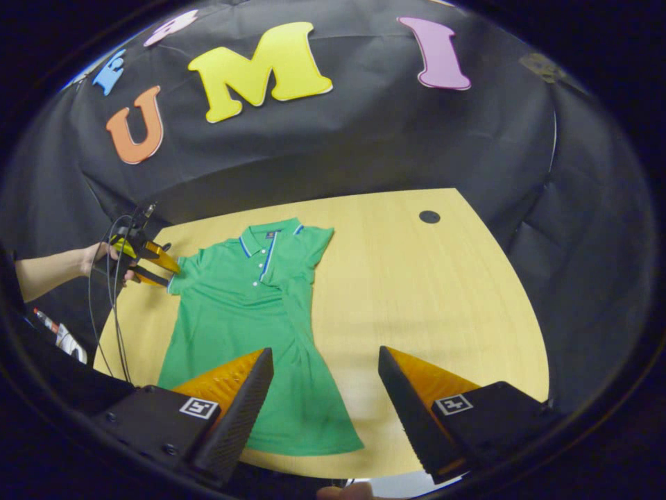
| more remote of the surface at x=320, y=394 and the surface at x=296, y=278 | The surface at x=296, y=278. |
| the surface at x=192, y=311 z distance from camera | 39.1 centimeters. |
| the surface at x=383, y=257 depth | 44.4 centimeters. |
